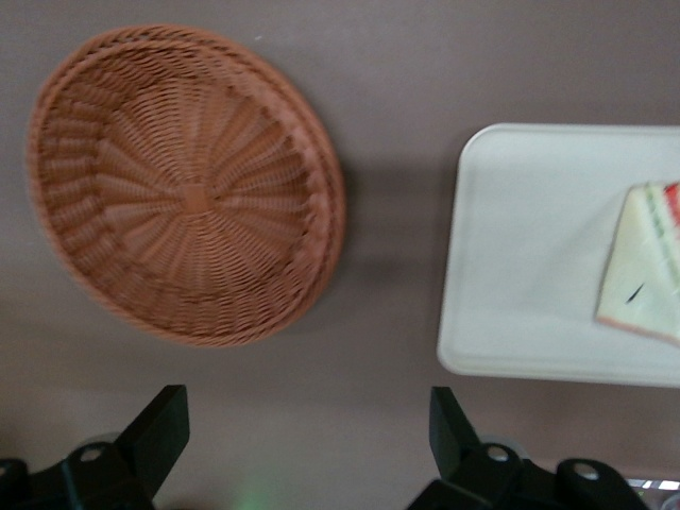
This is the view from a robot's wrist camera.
Input: What would it take, sideways and vertically, for the arm to point at the sandwich near x=647, y=261? A rough figure will do. Write numbers in words.
Output: Right thirty-one centimetres, then up one centimetre
Input: Going 40 centimetres along the direction the fingers point: short of the cream tray near x=520, y=266 still? Answer yes or no.
Output: No
Input: How do I reposition the tool tip sideways and up or down so it's aimed at the reddish-brown woven basket near x=187, y=180? A rough figure will do. Write numbers in words.
Output: Left fourteen centimetres, then up nine centimetres
Input: At what distance from the camera does the sandwich near x=647, y=261 appear? A rough figure will do. Write numbers in words.
Output: Forty centimetres
Input: How far apart sideways are the gripper tips and the cream tray near x=520, y=266, and in what direction? A rough figure will do. Write numbers in words.
Output: Right nineteen centimetres
Input: Along the gripper's pointing direction, how far is the fingertip plane from the reddish-brown woven basket near x=187, y=180? A rough figure will do. Write numbers in words.
Output: Twenty-six centimetres
